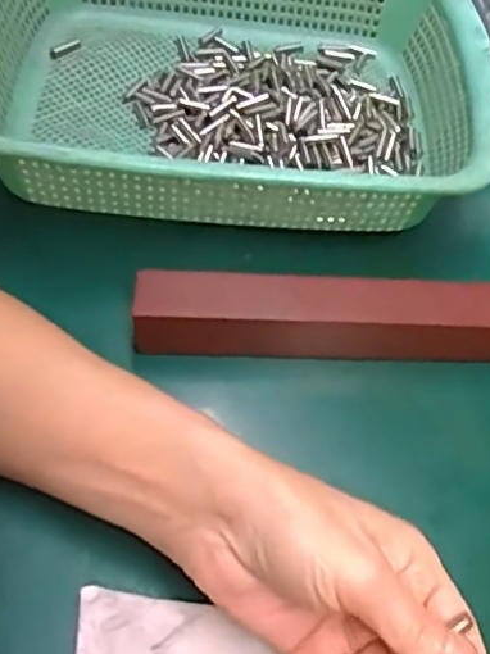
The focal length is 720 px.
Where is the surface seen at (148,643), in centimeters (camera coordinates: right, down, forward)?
(-3.6, 12.0, 30.6)

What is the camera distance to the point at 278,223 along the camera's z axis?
403 mm

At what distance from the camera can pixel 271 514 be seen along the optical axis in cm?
26.6

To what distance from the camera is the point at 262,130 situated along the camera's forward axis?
1.429 ft

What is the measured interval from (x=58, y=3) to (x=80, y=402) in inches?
11.89

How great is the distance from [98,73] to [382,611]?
35.8 centimetres

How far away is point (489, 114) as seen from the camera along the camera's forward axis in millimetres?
371

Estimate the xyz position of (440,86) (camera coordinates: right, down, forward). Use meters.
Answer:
(0.128, -0.158, 0.445)

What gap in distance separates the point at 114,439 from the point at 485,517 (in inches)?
6.86

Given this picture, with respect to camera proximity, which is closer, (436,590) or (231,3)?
(436,590)

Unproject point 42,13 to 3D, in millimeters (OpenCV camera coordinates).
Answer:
(-131, -204, 459)

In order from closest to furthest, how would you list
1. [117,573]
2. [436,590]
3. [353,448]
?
[436,590] < [117,573] < [353,448]

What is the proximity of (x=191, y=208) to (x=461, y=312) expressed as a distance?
15.2 cm

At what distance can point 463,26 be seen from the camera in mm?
421

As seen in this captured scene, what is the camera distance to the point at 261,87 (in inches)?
17.54

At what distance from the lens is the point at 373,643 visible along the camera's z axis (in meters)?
0.285

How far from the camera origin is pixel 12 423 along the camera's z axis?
302 mm

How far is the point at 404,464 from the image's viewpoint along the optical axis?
13.87 inches

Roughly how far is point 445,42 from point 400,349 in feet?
0.713

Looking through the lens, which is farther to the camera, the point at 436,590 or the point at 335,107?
the point at 335,107

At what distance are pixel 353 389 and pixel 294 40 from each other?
0.267 meters

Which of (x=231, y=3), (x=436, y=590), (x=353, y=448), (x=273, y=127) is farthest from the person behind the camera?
(x=231, y=3)

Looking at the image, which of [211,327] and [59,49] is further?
[59,49]
